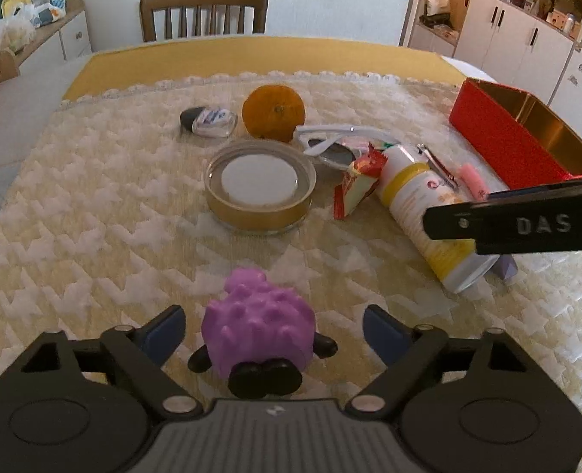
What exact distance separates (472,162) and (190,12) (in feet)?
3.48

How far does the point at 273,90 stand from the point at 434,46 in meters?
2.94

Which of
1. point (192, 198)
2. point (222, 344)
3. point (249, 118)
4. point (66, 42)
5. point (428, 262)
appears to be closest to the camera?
point (222, 344)

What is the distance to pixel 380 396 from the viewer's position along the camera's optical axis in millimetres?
64

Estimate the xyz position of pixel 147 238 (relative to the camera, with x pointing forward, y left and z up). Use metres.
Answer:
(0.199, 0.095, -0.001)

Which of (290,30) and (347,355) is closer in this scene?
(347,355)

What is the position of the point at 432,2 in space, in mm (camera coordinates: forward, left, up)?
(2181, -1350, 2153)

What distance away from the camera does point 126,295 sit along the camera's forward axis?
171 mm

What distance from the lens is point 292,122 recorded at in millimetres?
245

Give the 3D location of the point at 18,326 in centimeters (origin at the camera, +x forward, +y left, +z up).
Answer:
(14.2, 17.1, -5.8)

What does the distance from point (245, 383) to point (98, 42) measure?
125.4 centimetres

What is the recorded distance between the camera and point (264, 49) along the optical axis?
42.8cm

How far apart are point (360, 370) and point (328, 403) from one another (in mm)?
111

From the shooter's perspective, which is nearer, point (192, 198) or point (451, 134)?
point (192, 198)

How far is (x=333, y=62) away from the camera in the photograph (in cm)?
41.9

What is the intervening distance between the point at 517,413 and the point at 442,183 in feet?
0.58

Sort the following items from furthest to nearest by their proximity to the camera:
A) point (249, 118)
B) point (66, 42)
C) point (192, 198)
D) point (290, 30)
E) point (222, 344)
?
point (290, 30)
point (66, 42)
point (249, 118)
point (192, 198)
point (222, 344)

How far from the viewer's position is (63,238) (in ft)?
0.62

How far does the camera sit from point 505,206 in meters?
0.10

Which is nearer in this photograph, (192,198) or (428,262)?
(428,262)

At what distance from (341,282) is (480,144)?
0.852 feet

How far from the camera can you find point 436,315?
0.19 meters

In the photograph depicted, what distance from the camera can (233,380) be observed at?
11.4 cm
